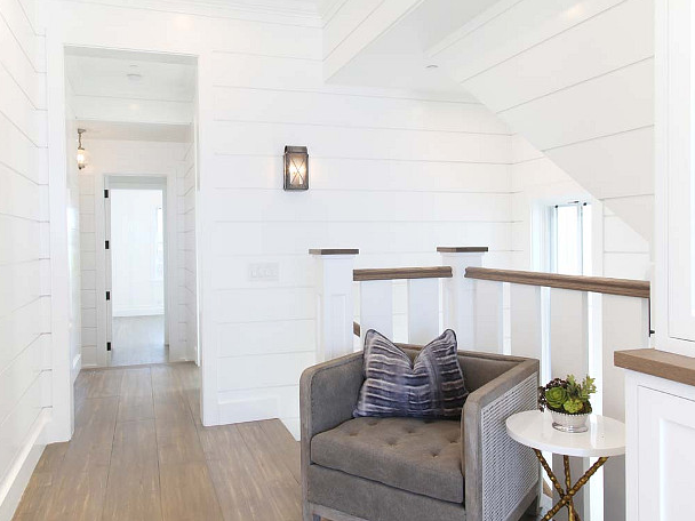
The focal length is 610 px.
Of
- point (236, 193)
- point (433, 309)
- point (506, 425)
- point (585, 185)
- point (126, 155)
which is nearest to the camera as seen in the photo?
point (506, 425)

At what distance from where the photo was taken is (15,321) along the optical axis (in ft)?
10.1

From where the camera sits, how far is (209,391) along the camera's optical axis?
417 cm

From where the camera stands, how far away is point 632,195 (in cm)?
261

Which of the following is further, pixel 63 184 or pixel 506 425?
pixel 63 184

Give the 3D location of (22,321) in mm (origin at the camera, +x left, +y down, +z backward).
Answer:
(1735, 326, -3259)

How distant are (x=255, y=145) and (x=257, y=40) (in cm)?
73

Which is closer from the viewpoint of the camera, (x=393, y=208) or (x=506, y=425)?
(x=506, y=425)

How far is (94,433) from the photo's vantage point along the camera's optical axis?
4.06 m

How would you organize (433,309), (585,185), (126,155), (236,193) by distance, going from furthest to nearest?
(126,155), (236,193), (433,309), (585,185)

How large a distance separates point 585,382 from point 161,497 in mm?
2088

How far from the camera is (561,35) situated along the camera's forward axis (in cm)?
259

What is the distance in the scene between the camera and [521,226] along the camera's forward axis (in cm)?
487

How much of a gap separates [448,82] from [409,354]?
233 cm

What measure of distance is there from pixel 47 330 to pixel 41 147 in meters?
1.15

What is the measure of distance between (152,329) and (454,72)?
7.30m

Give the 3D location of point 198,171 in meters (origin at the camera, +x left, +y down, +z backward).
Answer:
(1.08, -0.64, -4.41)

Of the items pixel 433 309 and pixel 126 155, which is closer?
pixel 433 309

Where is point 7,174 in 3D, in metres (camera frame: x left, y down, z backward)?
(1.63, -0.41, -2.92)

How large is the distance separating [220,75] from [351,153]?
3.51 feet

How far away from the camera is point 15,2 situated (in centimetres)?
320

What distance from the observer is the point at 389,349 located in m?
2.80

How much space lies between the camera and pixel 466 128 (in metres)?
4.83
